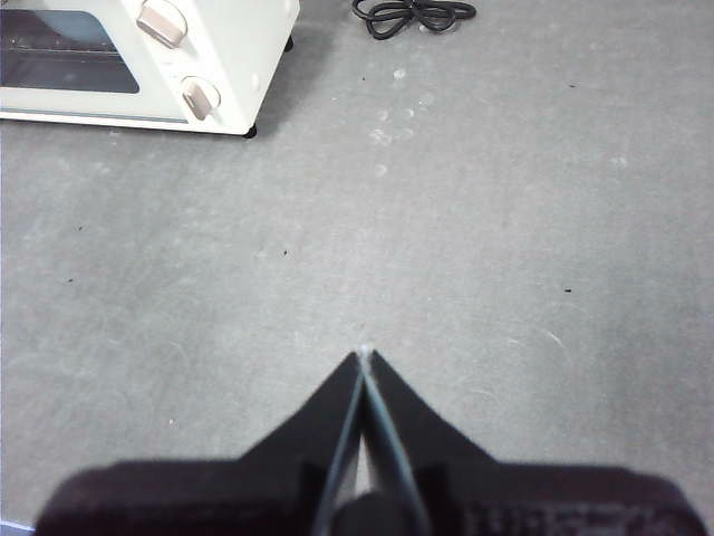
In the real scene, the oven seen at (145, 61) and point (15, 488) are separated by 36.2cm, point to point.
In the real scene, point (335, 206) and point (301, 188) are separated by 4.2cm, point to point.
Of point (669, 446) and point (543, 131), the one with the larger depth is point (543, 131).
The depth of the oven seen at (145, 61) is 44.4cm.
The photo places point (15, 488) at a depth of 38.0cm.
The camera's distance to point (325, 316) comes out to 42.6cm.
